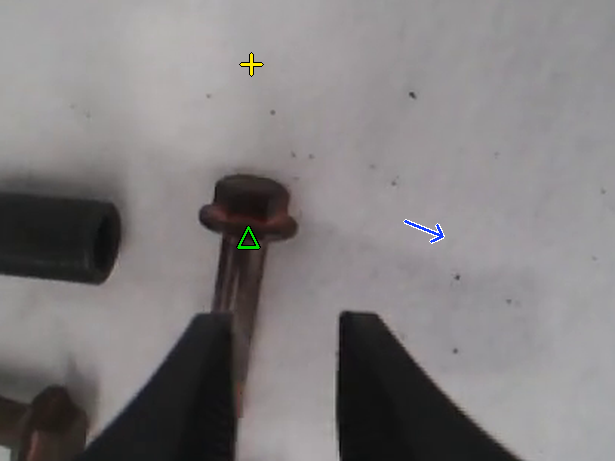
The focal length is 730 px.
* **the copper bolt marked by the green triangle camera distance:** 6.0 in.
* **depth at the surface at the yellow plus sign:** 6.1 in.
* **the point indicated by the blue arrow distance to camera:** 6.3 in.
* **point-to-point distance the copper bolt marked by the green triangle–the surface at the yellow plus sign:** 1.5 in.
